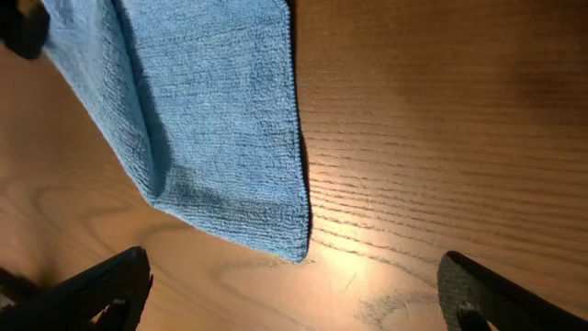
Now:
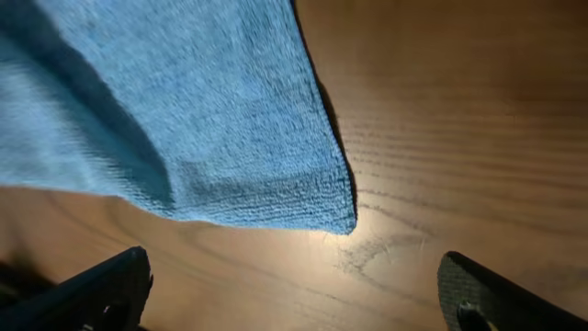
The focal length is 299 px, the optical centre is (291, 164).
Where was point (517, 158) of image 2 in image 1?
[531, 232]
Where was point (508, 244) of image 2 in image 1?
hidden
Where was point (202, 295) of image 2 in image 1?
out of view
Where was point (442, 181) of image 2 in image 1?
[460, 246]
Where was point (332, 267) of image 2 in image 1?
[351, 317]
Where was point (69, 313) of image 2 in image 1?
on the gripper
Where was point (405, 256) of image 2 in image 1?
[423, 313]
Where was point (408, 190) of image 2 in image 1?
[428, 252]
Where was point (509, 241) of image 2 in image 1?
hidden
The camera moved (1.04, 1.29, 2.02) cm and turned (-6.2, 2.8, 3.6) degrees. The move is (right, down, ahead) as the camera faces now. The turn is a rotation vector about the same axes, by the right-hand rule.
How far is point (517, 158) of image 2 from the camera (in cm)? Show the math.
Match in image 1: (531, 232)
Lens distortion: small
Corrected for the turn = (531, 232) rotated by (6.2, -2.8, -3.6) degrees = (507, 183)
Parallax in y = 183 - 158 = 25 px
Pixels from centre = 183 - 164 = 19 px
Depth = (focal length * move down - pixels from centre * move ahead) / parallax = (299 * 1.29 - 19 * 2.02) / 25 = (385.71 - 38.38) / 25 = 347.33 / 25 = 13.9 cm
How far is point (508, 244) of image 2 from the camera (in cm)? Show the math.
Match in image 1: hidden, so can't triangulate
Estimated depth ~ 14.6 cm
